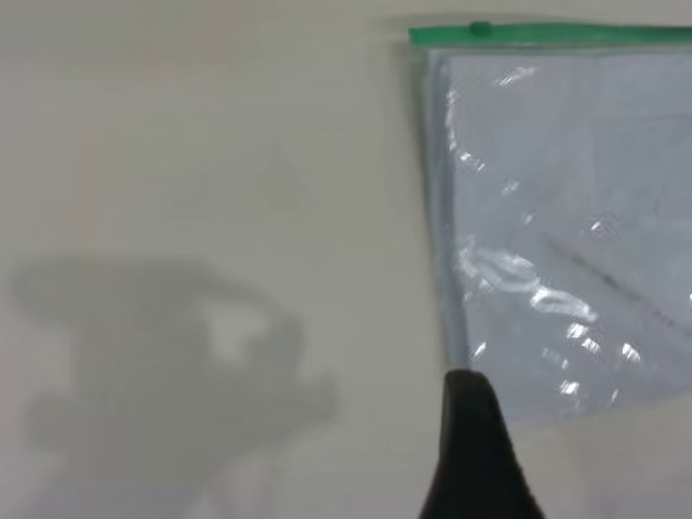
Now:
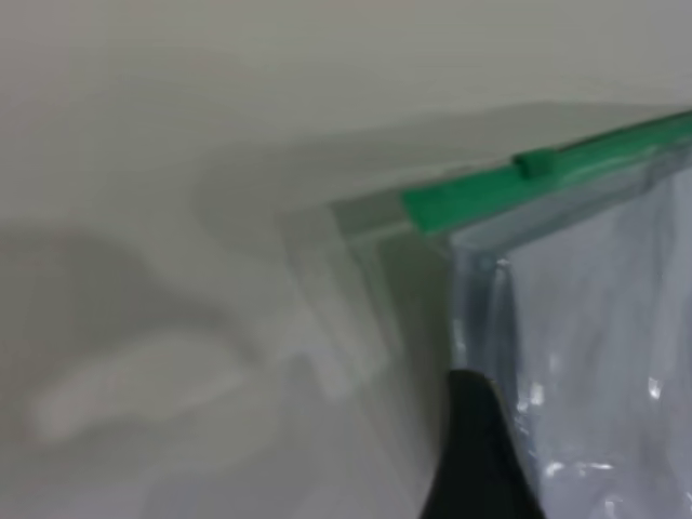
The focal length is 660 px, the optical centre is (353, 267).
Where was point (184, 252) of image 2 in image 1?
[316, 72]
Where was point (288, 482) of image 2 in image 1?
[347, 172]
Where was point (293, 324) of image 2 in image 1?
[358, 111]
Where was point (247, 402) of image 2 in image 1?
[334, 136]
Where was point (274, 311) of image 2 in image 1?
[350, 103]
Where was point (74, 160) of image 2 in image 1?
[279, 32]
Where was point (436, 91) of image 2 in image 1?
[451, 17]
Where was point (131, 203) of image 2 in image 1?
[298, 51]
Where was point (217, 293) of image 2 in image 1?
[327, 91]
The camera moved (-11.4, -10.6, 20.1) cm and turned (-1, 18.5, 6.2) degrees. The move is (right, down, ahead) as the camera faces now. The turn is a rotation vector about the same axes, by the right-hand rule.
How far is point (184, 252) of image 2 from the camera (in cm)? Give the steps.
Match in image 1: (316, 72)
Lens distortion: small
Corrected for the turn = (316, 72) rotated by (1, -18.5, -6.2) degrees = (65, 61)
Parallax in y = 61 - 252 = -191 px
Pixels from centre = 61 - 267 = -206 px
Depth = (focal length * move down - pixels from centre * move ahead) / parallax = (660 * (-10.6) - (-206) * 20.1) / (-191) = (-6996 - (-4140.6)) / (-191) = -2855.4 / (-191) = 14.9 cm
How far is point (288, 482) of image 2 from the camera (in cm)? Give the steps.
Match in image 1: (347, 172)
Lens distortion: small
Corrected for the turn = (347, 172) rotated by (1, -18.5, -6.2) degrees = (114, 167)
Parallax in y = 167 - 482 = -315 px
Pixels from centre = 167 - 267 = -100 px
Depth = (focal length * move down - pixels from centre * move ahead) / parallax = (660 * (-10.6) - (-100) * 20.1) / (-315) = (-6996 - (-2010)) / (-315) = -4986 / (-315) = 15.8 cm
